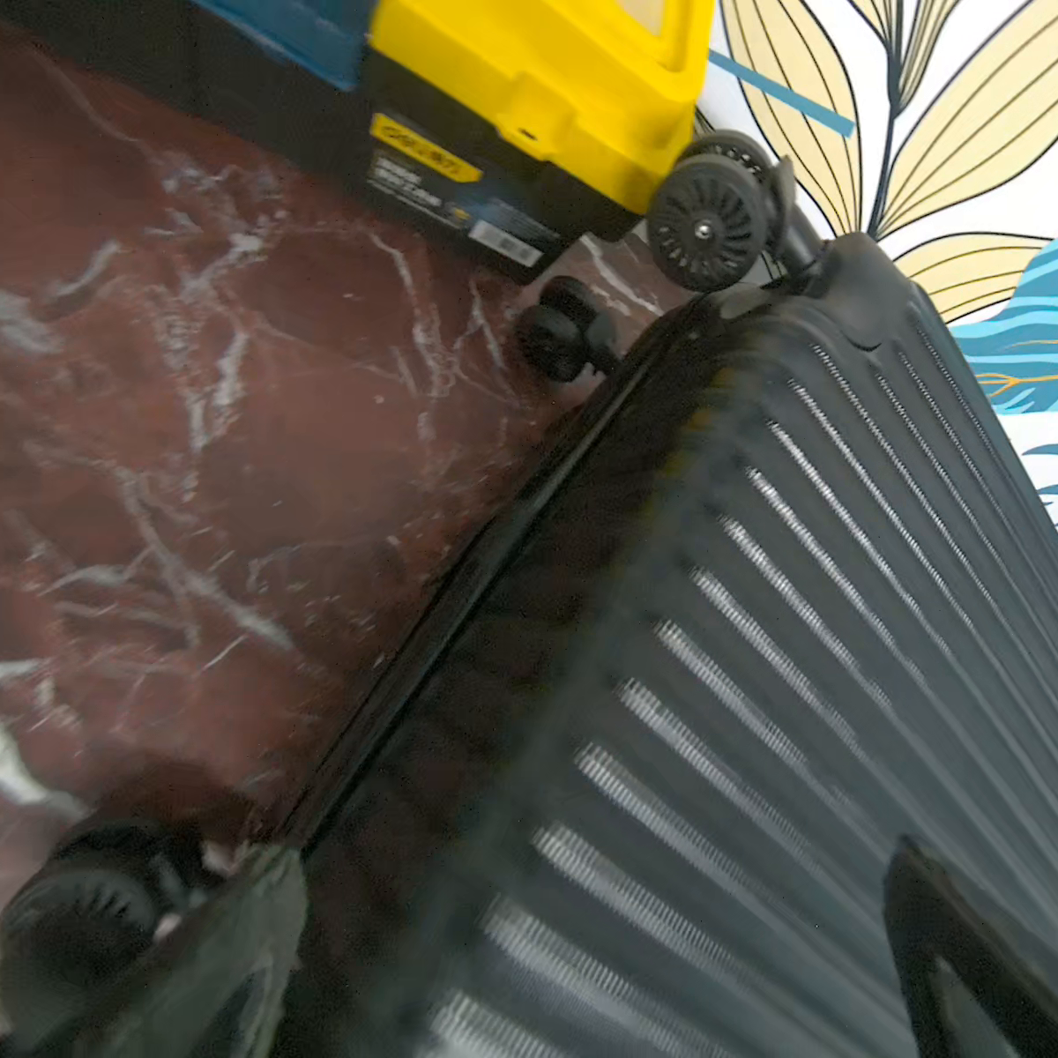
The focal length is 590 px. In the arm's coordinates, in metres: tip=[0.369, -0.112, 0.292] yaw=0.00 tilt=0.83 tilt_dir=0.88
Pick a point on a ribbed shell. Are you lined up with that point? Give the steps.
Ribbed shell: pixel (804, 587)
Spot straight below the gripper: (385, 736)
Gap right in the picture ≈ 0.117 m
Gap up in the picture ≈ 0.045 m
Picture right, in the arm's axes = (cos(yaw), sin(yaw)) = (cos(0.00), sin(0.00)) = (1.000, 0.000)
Picture up, in the arm's axes = (-sin(yaw), cos(yaw)) = (0.000, 1.000)
Move = gap right × picture right + gap up × picture up = 0.117 × (1.000, 0.000) + 0.045 × (0.000, 1.000) = (0.117, 0.045) m
New position = tip + move = (0.369, -0.112) + (0.117, 0.045) = (0.486, -0.067) m
Distance to move = √(0.117² + 0.045²) = 0.125 m
Lined up (within 0.02 m)? 0.125 ≥ 0.02, so no
